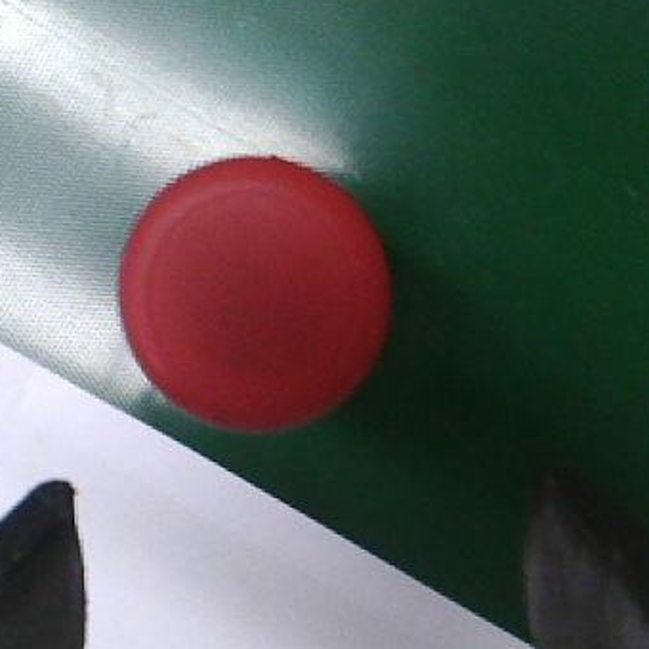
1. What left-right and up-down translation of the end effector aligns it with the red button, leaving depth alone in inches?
0.4 inches to the left / 1.1 inches up
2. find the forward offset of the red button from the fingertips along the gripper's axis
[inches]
0.9 inches
